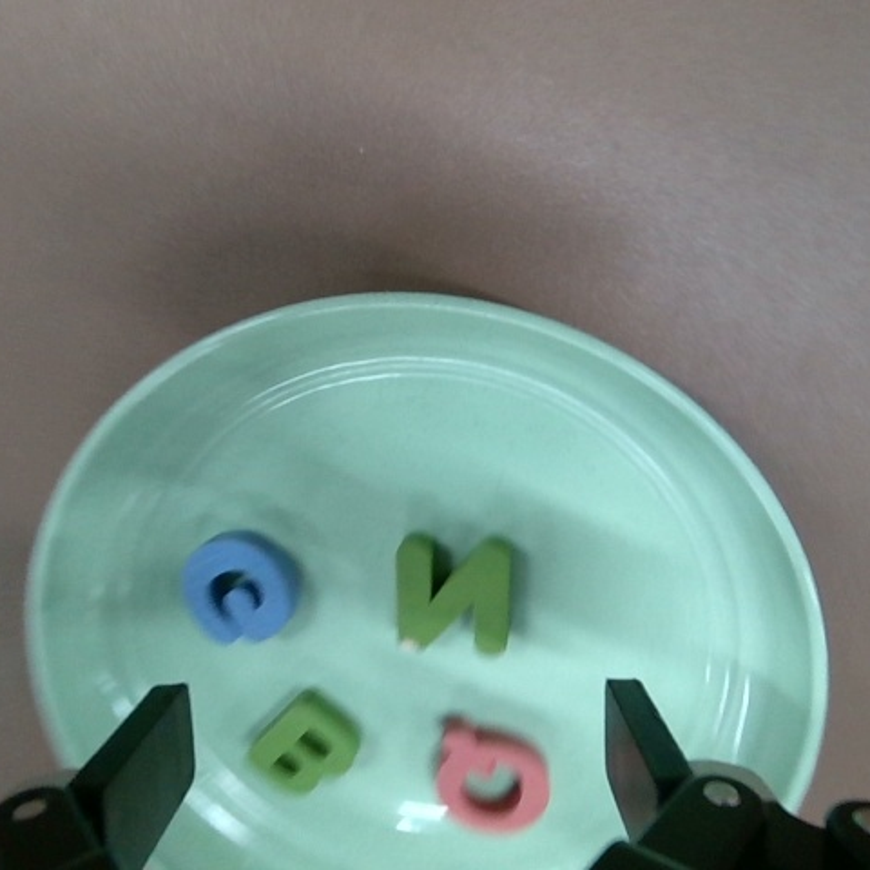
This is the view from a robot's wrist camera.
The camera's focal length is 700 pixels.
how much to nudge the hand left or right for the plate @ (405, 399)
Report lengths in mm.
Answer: Right: 1 millimetre
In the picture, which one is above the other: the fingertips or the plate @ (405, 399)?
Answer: The plate @ (405, 399)
